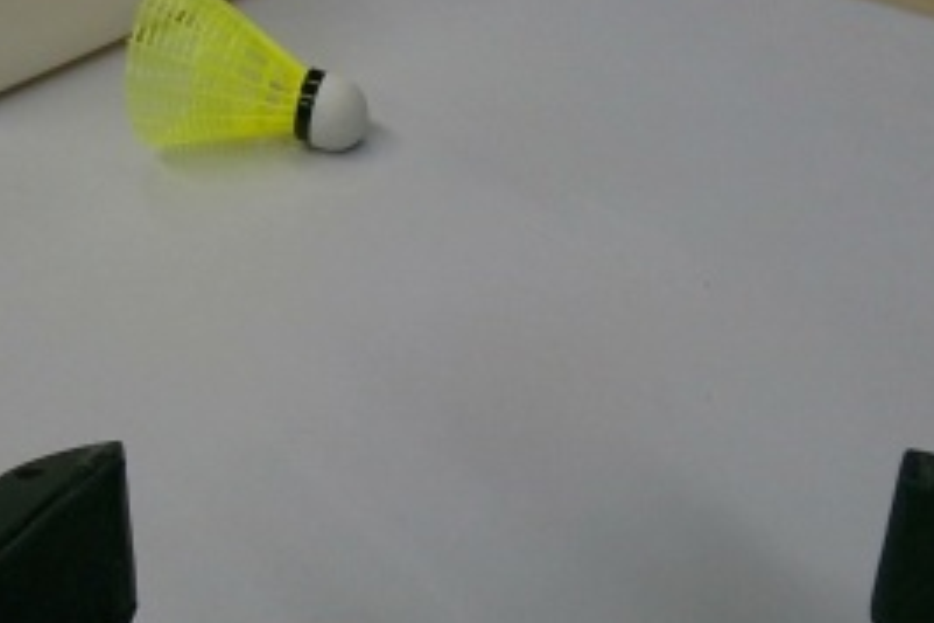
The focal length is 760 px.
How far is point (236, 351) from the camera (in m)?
0.23
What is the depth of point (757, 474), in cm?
18.7
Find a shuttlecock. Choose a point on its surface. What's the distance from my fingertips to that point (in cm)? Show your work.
Where the fingertips would meet: pixel (485, 467), depth: about 11.2 cm
Shuttlecock: pixel (232, 75), depth: about 27.1 cm
Ahead = object depth - fingertip depth = 27.1 - 11.2 = 15.9 cm
Right of the fingertips: about -7.7 cm
Down from the fingertips: about -12.9 cm
Total distance = sqrt(ahead^2 + right^2 + down^2) = sqrt(15.9^2 + (-7.7)^2 + (-12.9)^2) = 21.9 cm
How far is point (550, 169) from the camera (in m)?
0.27
